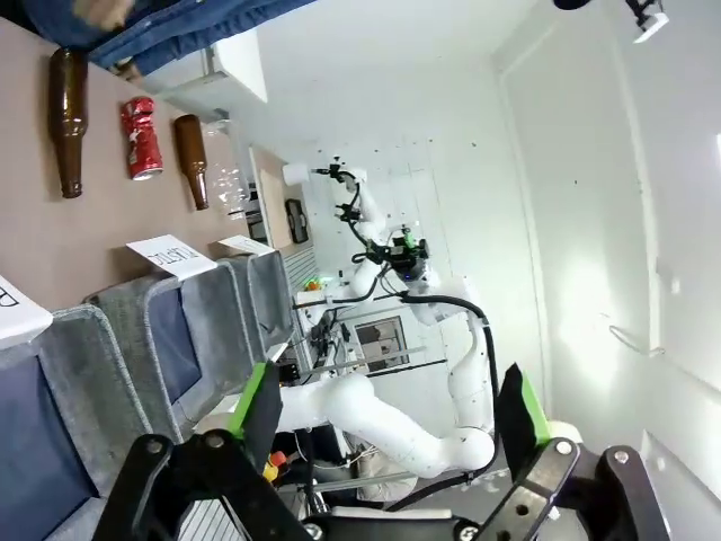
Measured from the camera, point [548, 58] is 216 centimetres away.
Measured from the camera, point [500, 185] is 308 centimetres away.
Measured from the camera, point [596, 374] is 260 centimetres away.
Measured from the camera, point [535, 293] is 321 centimetres away.
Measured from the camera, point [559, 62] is 206 centimetres away.
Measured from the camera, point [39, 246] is 33 centimetres away.
